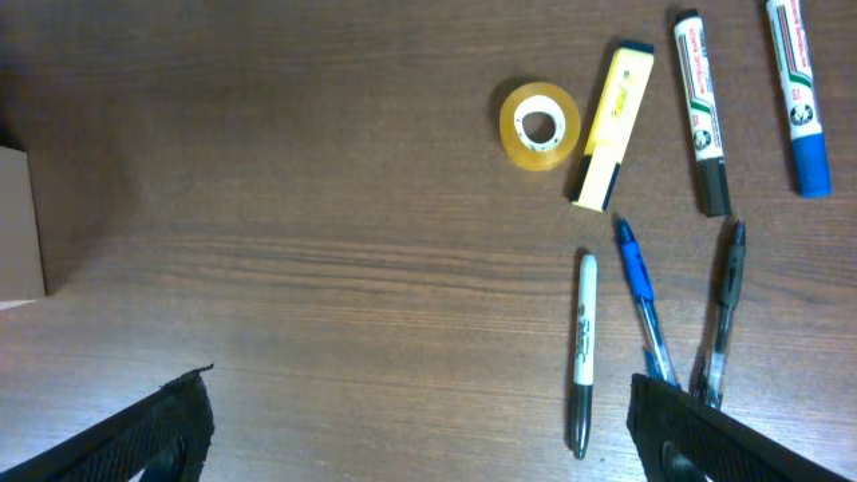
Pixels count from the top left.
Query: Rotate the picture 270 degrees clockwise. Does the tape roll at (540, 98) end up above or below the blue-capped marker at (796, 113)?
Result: Below.
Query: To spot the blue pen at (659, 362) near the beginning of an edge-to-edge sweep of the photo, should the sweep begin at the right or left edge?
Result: Right.
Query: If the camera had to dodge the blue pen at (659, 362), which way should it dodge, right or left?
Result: Left.
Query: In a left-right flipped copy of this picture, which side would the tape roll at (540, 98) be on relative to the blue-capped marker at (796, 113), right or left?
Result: Right.
